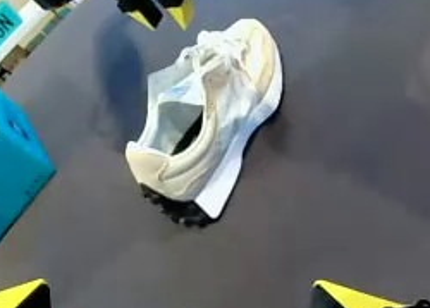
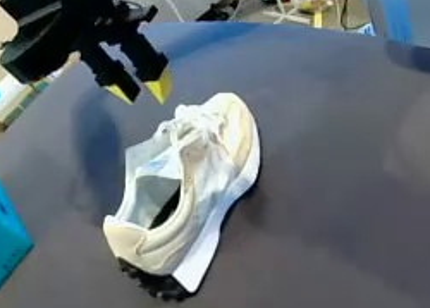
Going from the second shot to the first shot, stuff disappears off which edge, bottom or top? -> top
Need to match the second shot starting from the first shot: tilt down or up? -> up
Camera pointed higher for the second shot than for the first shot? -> yes
